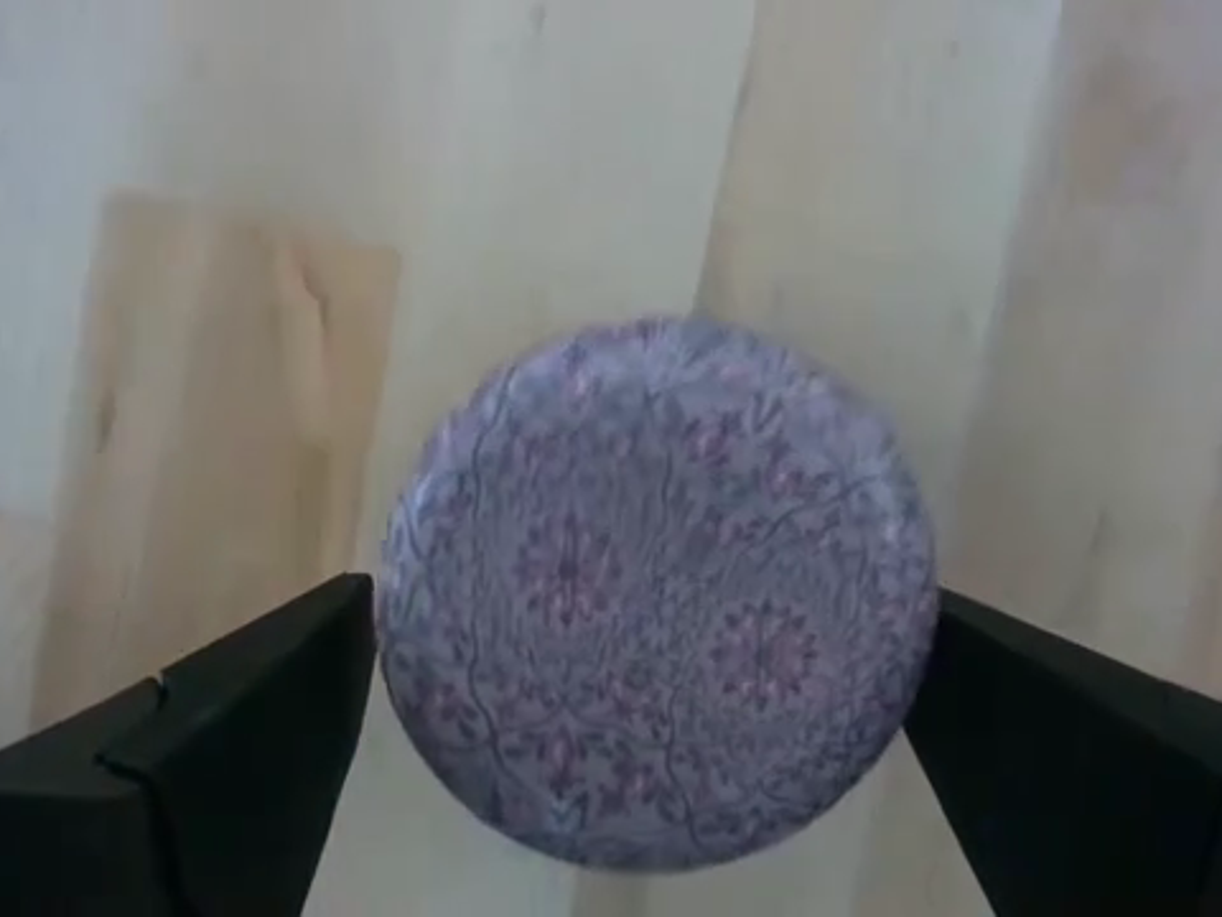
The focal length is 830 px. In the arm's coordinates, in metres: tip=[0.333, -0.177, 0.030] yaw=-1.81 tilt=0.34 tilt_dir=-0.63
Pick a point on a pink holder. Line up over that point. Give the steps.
Pink holder: pixel (658, 607)
Going straight down, the gripper lands at: (633, 609)
Offset right in the image ≈ -0.003 m
Offset up in the image ≈ 0.005 m
Image right, in the arm's axes = (cos(yaw), sin(yaw)) = (cos(-1.81), sin(-1.81)) = (-0.237, -0.972)
Image up, in the arm's axes = (-sin(yaw), cos(yaw)) = (0.972, -0.237)
Move = offset right * image right + offset up * image up = -0.003 * (-0.237, -0.972) + 0.005 * (0.972, -0.237) = (0.006, 0.002) m
New position = tip + move = (0.333, -0.177) + (0.006, 0.002) = (0.339, -0.175) m
Length of the move = sqrt(0.006^2 + 0.002^2) = 0.006 m
Lined up before the move (within 0.02 m)? 0.006 < 0.02, so yes
